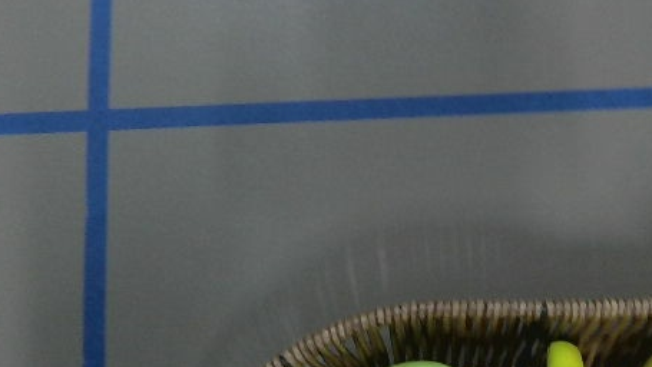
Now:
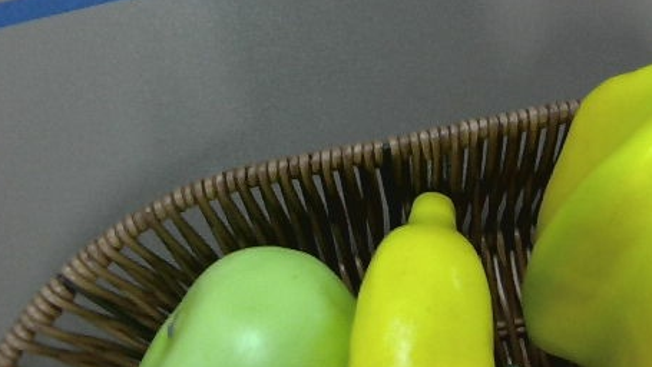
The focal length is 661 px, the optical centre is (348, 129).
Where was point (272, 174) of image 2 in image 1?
[455, 311]
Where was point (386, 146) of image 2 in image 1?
[544, 308]
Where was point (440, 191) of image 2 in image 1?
[570, 340]
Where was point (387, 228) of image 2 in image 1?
[519, 355]
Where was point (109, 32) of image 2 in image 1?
[316, 142]
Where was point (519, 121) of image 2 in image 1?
[650, 308]
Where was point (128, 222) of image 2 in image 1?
[339, 327]
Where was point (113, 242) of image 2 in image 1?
[326, 341]
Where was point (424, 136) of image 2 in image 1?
[575, 306]
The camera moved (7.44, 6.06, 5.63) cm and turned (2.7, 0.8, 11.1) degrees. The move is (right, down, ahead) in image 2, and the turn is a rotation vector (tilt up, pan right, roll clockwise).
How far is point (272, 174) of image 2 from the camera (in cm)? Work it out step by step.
Match in image 1: (455, 311)
Lens distortion: small
With the camera's turn undone = (455, 311) rotated by (-2.7, -0.8, -11.1) degrees = (483, 321)
Parallax in x = 483 - 272 = 211 px
Pixels from centre = 483 - 348 = 135 px
Depth = (focal length * move right - pixels from centre * move ahead) / parallax = (661 * 7.44 - 135 * 5.63) / 211 = (4917.84 - 760.05) / 211 = 4157.79 / 211 = 19.7 cm
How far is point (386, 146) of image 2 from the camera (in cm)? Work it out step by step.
Match in image 1: (544, 308)
Lens distortion: small
With the camera's turn undone = (544, 308) rotated by (-2.7, -0.8, -11.1) degrees = (570, 300)
Parallax in x = 570 - 386 = 184 px
Pixels from centre = 570 - 348 = 222 px
Depth = (focal length * move right - pixels from centre * move ahead) / parallax = (661 * 7.44 - 222 * 5.63) / 184 = (4917.84 - 1249.86) / 184 = 3667.98 / 184 = 19.9 cm
